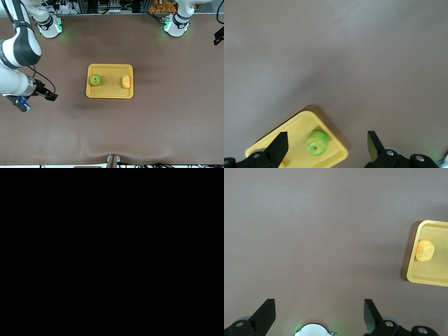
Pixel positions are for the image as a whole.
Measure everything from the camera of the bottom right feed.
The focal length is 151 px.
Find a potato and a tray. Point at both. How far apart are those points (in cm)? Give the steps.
Potato: at (424, 251), depth ≈ 58.3 cm
Tray: at (431, 278), depth ≈ 64.0 cm
Gap in the image plane ≈ 13.5 cm
Depth gap = 64.0 - 58.3 = 5.7 cm
Total distance = sqrt(gap in the image plane^2 + depth gap^2) = sqrt(13.5^2 + 5.7^2) = 14.7 cm
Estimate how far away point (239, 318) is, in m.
0.733
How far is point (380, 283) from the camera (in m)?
0.657
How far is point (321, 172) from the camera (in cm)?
58.7
